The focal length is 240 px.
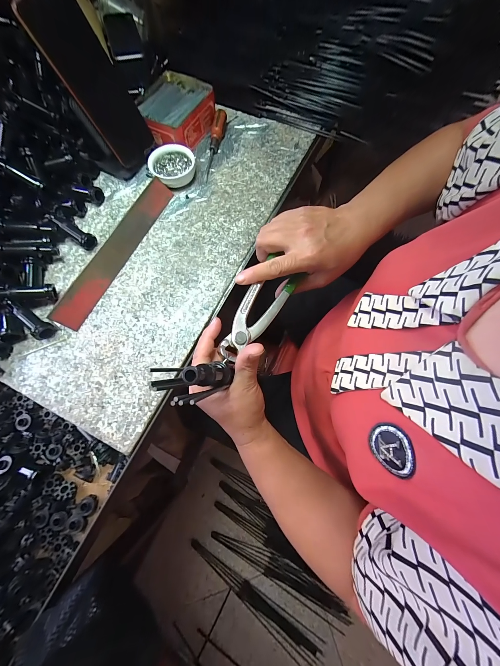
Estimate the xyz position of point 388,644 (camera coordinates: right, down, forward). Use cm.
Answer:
(9.3, 20.8, 15.9)

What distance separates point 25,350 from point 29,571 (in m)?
0.25

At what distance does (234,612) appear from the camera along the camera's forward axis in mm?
861

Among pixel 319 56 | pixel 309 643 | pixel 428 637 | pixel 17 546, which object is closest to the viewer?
pixel 428 637

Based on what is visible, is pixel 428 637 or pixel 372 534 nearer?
pixel 428 637

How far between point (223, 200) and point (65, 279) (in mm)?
271

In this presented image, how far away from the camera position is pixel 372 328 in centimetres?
23.9

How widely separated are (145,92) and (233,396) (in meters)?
0.54

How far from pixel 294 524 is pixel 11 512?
307 millimetres

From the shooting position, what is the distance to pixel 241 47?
0.45m

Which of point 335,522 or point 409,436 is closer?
point 409,436

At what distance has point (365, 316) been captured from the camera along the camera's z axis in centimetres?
24.9

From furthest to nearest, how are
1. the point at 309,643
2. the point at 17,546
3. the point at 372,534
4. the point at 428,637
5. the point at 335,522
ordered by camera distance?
1. the point at 309,643
2. the point at 17,546
3. the point at 335,522
4. the point at 372,534
5. the point at 428,637

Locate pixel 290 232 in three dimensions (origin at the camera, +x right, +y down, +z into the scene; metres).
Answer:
(0.042, -0.104, 0.247)

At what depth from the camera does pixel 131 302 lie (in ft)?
1.10

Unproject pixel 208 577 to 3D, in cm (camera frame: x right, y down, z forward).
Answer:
(-15.6, 91.3, 88.5)

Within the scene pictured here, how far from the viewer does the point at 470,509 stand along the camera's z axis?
0.427 ft

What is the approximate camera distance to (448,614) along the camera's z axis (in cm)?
13.5

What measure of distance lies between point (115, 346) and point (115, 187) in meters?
0.28

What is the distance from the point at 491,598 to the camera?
11.2 centimetres

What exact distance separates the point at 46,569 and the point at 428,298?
0.46m

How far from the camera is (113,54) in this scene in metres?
0.41

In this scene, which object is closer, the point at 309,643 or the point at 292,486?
the point at 292,486
